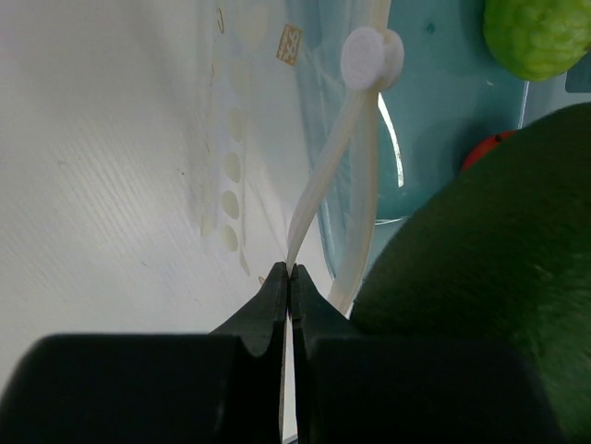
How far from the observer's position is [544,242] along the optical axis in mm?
59

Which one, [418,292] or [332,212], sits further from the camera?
[332,212]

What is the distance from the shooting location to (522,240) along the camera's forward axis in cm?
6.1

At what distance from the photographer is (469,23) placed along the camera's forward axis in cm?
26.7

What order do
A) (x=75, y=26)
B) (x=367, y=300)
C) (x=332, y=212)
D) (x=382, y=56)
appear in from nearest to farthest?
(x=367, y=300), (x=382, y=56), (x=75, y=26), (x=332, y=212)

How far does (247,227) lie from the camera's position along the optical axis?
11.23 inches

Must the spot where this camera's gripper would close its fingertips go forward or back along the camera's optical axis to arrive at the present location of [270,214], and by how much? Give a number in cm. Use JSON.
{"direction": "forward", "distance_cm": 13.7}

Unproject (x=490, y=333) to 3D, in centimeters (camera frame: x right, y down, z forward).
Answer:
(3.5, 1.9, 6.4)

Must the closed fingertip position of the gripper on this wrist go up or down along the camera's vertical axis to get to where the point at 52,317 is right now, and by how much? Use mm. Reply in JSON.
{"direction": "down", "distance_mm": 51}

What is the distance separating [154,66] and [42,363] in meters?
0.232

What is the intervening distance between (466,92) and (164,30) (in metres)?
0.230

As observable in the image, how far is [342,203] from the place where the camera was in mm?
297

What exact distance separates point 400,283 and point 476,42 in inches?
10.84

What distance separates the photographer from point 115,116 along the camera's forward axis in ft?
0.749

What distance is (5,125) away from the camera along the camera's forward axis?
0.703ft

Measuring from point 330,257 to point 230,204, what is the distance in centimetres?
10.0

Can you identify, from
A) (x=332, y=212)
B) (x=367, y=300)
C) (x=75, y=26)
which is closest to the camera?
(x=367, y=300)

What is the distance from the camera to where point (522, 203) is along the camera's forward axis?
62mm

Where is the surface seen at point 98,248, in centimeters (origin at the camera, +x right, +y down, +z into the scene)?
(-14.4, 1.7, 25.9)

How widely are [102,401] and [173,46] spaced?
23.8 cm

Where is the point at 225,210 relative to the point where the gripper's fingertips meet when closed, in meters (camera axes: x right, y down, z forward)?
(-0.052, -0.031, 0.125)

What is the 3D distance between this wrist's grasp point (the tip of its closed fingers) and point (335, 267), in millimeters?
175

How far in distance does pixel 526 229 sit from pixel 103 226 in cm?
26.1

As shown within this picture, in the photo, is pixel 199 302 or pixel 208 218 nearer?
pixel 208 218

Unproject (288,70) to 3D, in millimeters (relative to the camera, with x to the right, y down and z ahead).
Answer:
(-6, -105, 245)

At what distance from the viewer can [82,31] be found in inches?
8.13

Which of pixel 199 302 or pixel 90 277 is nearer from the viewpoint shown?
pixel 90 277
